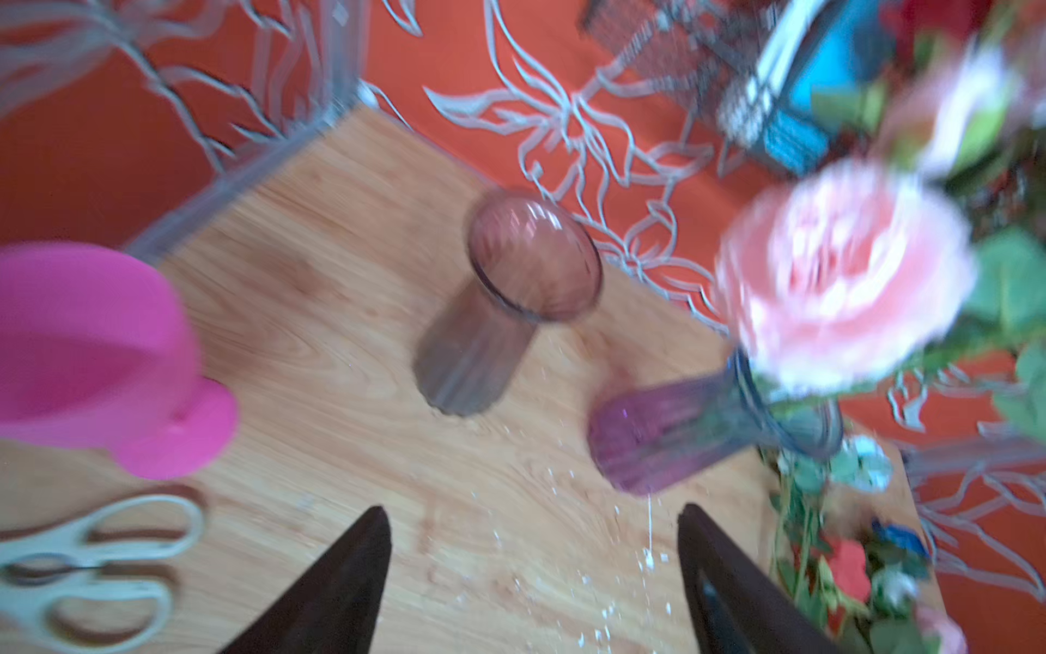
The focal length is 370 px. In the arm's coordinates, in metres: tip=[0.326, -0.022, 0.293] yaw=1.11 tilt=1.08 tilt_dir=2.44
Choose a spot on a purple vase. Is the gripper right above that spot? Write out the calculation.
Purple vase: pixel (668, 431)
Where the gripper would land: (393, 550)
Gap right in the image ≈ 0.212 m
Gap up in the image ≈ 0.087 m
Image right, in the arm's axes = (cos(yaw), sin(yaw)) = (cos(1.11), sin(1.11)) = (0.445, 0.896)
Image up, in the arm's axes = (-sin(yaw), cos(yaw)) = (-0.896, 0.445)
Move = gap right · image right + gap up · image up = 0.212 · (0.445, 0.896) + 0.087 · (-0.896, 0.445) = (0.016, 0.229) m
Goal = tip + move = (0.326, -0.022) + (0.016, 0.229) = (0.342, 0.207) m
Length of the move = √(0.016² + 0.229²) = 0.230 m
Lined up (within 0.02 m)? 0.230 ≥ 0.02, so no
